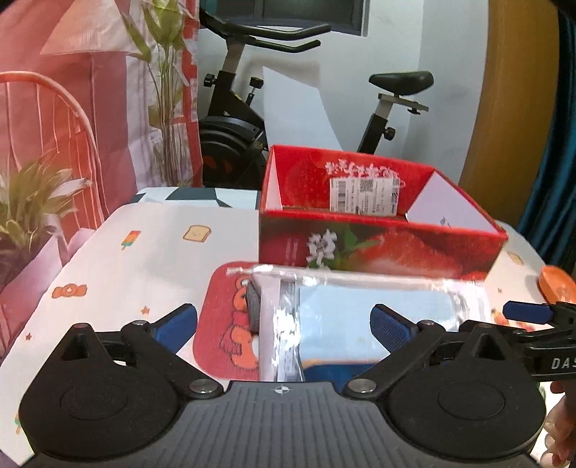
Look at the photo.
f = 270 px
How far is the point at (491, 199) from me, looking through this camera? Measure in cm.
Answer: 68 centimeters
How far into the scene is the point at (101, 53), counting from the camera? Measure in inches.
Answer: 12 inches
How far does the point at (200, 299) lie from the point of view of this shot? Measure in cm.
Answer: 31 centimeters
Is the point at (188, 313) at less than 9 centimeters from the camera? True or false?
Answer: false
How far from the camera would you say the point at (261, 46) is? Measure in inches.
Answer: 36 inches
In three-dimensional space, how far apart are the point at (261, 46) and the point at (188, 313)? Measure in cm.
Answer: 119 centimeters
